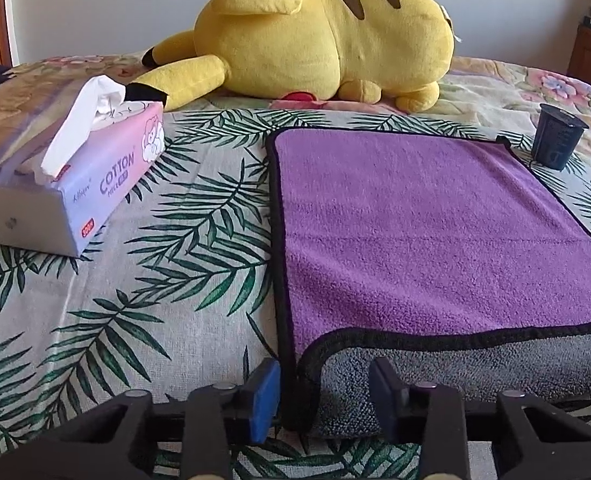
Which of the surface at (348, 324) and the surface at (198, 64) is at the front, depth-wise? Answer in a sentence.
Answer:
The surface at (348, 324) sits closer.
What's the distance from my viewpoint to the surface at (486, 156)? Tell me briefly.
Answer:
36.8 cm.
what's the real distance the surface at (211, 245) to the surface at (198, 64)
Tell me briefly.
Answer:
Around 30.4 cm, point to point.
Distance between the surface at (348, 324) and the surface at (144, 8) please
Tell me briefly.
Answer:
About 150.0 cm.
What's the depth to the surface at (144, 8)? Answer in a sentence.
Answer:
The surface at (144, 8) sits about 123.1 cm away.
What is the range offset of the surface at (225, 146) behind the surface at (211, 245)? Tell me briefly.
Answer:
Close to 10.8 cm.
I want to know how far the surface at (225, 146) is from the surface at (486, 156). Answer in a sentence.
Answer:
They're about 25.6 cm apart.
